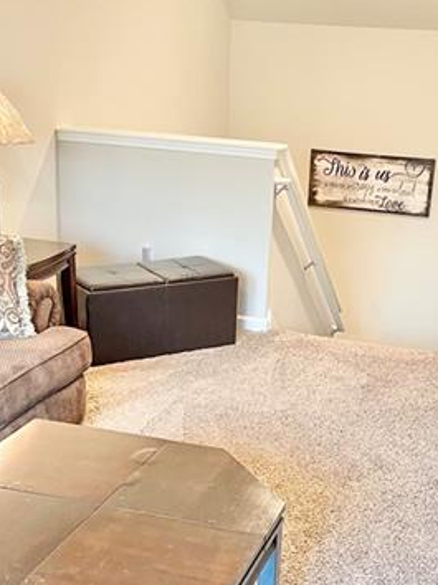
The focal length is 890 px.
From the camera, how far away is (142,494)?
7.11 feet

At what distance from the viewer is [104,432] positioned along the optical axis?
8.42 ft

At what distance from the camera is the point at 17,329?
3.44 m

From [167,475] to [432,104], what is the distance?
4865mm

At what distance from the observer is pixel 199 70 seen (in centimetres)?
641

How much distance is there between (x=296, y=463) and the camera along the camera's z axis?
3.34 metres

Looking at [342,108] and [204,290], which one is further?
[342,108]

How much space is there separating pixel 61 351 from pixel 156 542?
5.09 ft

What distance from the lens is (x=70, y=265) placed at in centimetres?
419

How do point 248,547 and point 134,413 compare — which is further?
point 134,413

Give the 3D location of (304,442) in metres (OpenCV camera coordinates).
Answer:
(0.35, 0.60, 3.54)

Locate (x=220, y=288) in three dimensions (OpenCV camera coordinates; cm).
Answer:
(1, -2, 464)

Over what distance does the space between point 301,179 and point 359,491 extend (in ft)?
13.6

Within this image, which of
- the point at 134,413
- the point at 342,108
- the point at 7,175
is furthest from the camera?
the point at 342,108

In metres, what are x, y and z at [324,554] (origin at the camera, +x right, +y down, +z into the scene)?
(0.33, 0.82, 2.73)

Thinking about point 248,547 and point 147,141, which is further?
point 147,141

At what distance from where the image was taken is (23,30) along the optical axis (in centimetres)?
453

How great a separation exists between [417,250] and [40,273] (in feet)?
12.1

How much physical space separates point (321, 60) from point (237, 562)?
17.6 feet

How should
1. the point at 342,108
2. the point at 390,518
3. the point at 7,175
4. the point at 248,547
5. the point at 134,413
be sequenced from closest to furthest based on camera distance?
the point at 248,547
the point at 390,518
the point at 134,413
the point at 7,175
the point at 342,108

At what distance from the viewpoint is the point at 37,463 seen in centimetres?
234

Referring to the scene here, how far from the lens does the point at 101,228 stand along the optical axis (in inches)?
199

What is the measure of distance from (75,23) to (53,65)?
11.4 inches
